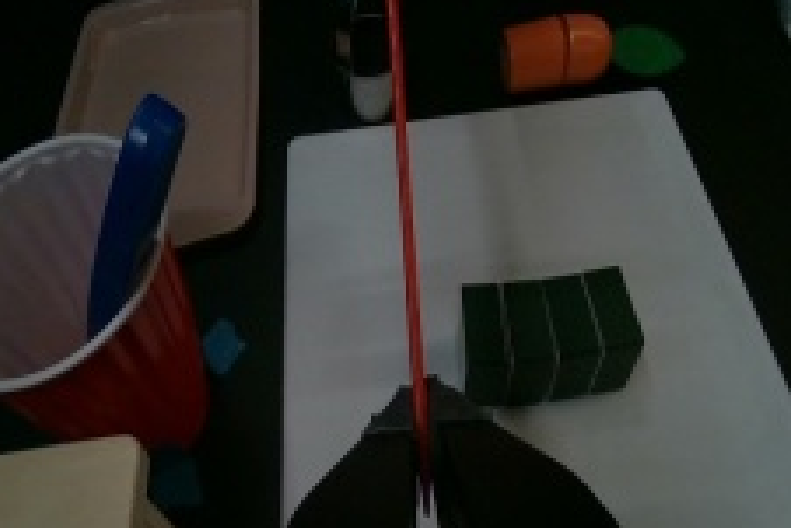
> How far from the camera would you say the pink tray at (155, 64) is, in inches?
About 17.0 inches.
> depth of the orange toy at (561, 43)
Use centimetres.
About 37.4 centimetres.
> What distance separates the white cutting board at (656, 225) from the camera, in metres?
About 0.337 metres.
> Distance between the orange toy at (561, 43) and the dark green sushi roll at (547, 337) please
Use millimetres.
About 192 millimetres.
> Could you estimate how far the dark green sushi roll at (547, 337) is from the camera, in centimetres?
About 26.4 centimetres.
